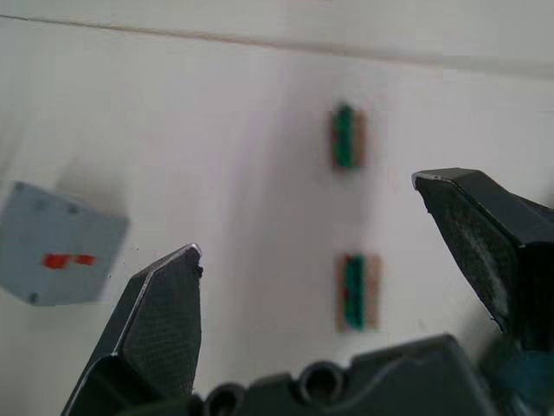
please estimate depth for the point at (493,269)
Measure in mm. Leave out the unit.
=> 69
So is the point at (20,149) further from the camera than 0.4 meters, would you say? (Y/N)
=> N
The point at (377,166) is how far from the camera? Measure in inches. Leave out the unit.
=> 8.7
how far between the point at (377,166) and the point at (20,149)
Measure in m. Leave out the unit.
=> 0.270
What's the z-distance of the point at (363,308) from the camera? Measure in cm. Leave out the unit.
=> 20.3
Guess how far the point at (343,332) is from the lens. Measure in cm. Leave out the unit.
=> 20.0
